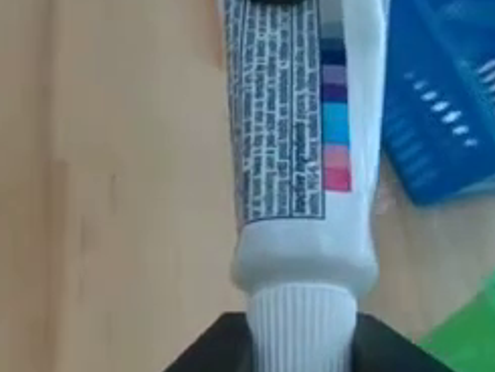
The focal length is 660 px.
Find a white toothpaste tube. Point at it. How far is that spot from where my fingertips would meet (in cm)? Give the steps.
Where the fingertips would meet: at (309, 340), depth ≈ 10.9 cm
White toothpaste tube: at (306, 49), depth ≈ 11.1 cm
Forward = object depth - fingertip depth = 11.1 - 10.9 = 0.2 cm
Right of the fingertips ≈ 0.0 cm
Down from the fingertips ≈ -4.9 cm
Total distance = √(forward² + right² + down²) = √(0.2² + 0.0² + (-4.9)²) = 4.9 cm
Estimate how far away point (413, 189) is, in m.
0.308
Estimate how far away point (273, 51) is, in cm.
11.2
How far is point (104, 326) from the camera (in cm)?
18.9
